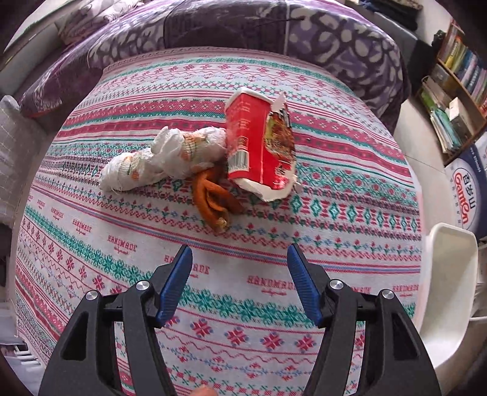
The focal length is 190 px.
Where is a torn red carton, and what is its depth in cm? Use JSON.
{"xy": [259, 143], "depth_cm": 13.3}
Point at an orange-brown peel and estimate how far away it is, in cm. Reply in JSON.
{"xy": [214, 198], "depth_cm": 13.9}
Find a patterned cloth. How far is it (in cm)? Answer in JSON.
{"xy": [212, 304], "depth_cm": 12.8}
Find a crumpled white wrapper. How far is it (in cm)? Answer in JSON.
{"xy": [164, 158], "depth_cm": 13.6}
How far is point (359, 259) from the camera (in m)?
0.13
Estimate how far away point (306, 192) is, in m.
0.15
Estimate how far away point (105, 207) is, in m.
0.16
